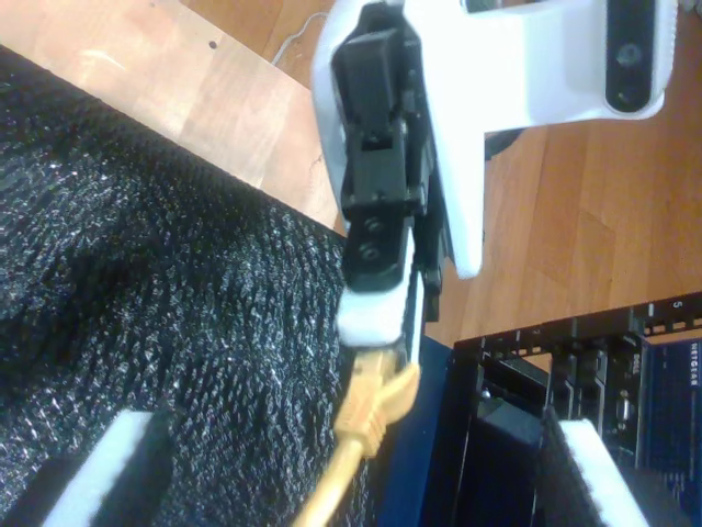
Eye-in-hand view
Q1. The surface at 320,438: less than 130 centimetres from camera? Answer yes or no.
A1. yes

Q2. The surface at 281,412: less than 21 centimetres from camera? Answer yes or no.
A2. no

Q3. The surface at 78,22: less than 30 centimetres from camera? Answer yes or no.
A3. no

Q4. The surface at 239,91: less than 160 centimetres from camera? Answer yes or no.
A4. yes

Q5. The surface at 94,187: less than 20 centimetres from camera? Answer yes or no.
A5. no

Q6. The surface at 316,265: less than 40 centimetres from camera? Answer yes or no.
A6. no

